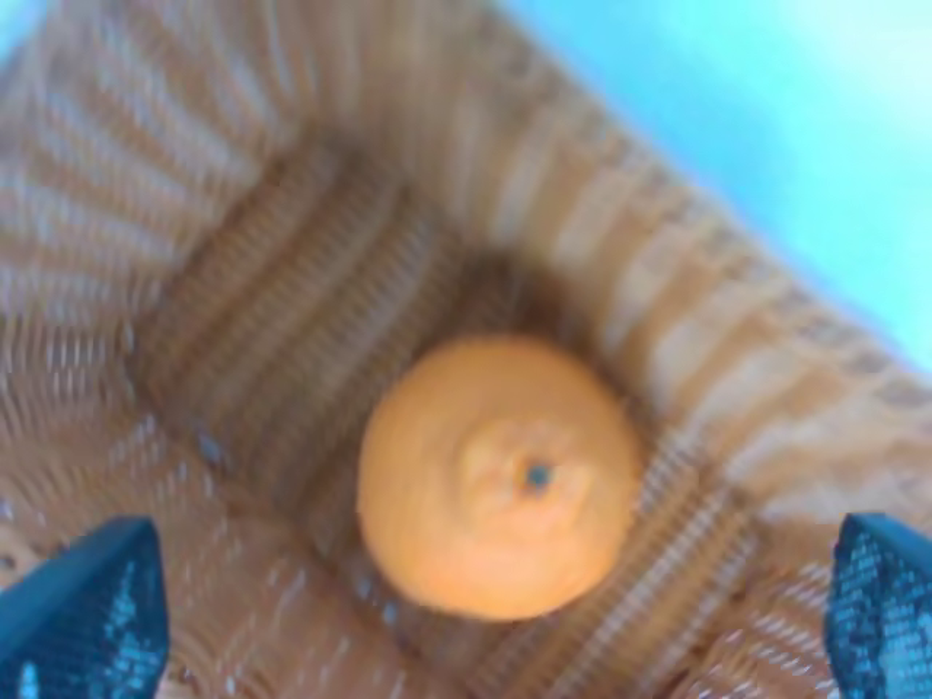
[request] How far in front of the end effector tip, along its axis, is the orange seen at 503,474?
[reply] ~11.4cm.
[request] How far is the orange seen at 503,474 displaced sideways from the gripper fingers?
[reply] Right 1.0cm.
